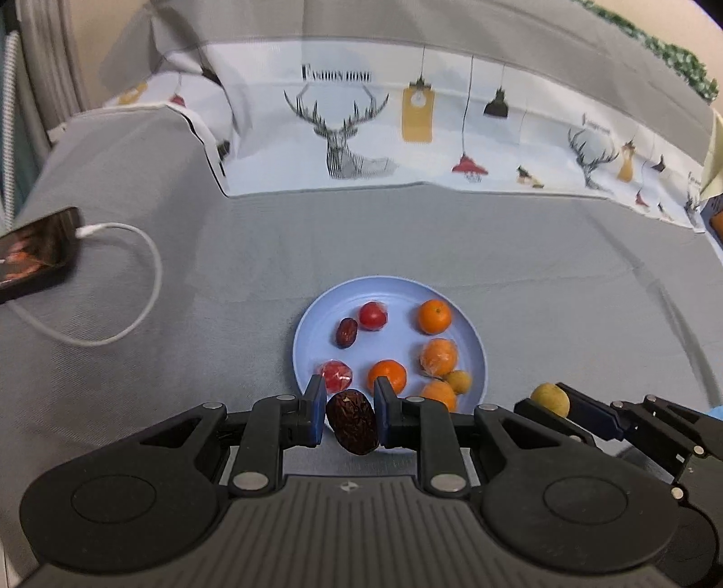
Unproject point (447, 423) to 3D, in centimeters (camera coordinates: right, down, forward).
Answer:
(2.6, 3.4, 8.7)

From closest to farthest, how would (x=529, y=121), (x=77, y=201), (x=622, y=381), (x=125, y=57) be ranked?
(x=77, y=201)
(x=622, y=381)
(x=125, y=57)
(x=529, y=121)

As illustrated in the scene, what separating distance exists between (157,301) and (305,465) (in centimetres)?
19.9

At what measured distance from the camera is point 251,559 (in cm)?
3.9

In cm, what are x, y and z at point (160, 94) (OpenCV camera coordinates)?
(-29.2, -31.4, 37.6)

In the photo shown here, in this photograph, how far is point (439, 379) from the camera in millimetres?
325

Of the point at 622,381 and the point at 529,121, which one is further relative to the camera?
the point at 529,121

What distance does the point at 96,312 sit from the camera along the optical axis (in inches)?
7.59

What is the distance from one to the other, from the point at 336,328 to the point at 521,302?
0.253 m

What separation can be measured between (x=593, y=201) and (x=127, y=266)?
0.834m

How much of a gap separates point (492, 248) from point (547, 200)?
237mm

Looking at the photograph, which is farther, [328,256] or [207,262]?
[328,256]

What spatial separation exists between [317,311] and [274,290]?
2.67 inches

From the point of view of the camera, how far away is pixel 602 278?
1.508 feet

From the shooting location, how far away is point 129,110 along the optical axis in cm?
31.2

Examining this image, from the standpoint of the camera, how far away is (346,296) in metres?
0.369

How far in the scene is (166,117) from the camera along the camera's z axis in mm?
328

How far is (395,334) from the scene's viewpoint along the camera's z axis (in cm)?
36.1

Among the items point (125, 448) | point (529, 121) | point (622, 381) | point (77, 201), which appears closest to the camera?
point (125, 448)

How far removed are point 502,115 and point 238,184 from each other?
525 mm

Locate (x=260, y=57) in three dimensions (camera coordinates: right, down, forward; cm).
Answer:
(-15.3, -40.8, 43.8)

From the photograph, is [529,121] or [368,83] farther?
[529,121]

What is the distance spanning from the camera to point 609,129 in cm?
55.9
